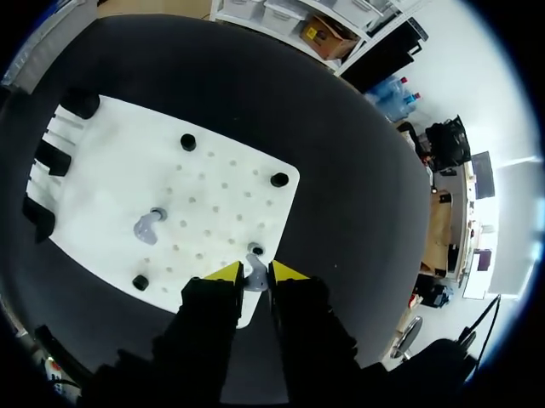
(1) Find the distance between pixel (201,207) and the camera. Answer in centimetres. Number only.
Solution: 13.3
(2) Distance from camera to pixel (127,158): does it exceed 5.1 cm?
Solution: Yes
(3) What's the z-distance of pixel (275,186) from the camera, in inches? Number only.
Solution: 5.9
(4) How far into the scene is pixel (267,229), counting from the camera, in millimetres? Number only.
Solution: 148
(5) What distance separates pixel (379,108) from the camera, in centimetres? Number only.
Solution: 122.3
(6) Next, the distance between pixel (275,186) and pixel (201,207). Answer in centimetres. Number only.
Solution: 6.3
